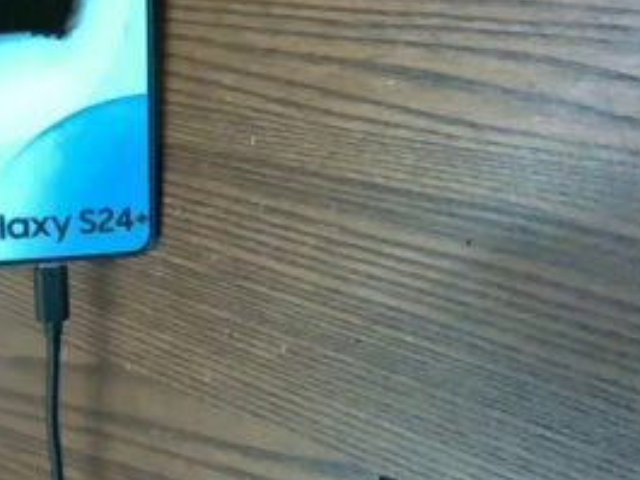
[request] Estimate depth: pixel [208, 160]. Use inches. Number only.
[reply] 10.7
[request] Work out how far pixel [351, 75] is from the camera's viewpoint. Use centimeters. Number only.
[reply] 24.7
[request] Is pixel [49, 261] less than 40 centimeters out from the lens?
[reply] yes
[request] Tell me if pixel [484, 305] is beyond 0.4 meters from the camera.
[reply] no
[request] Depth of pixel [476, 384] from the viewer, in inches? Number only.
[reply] 9.6
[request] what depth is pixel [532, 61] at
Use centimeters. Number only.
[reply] 22.7
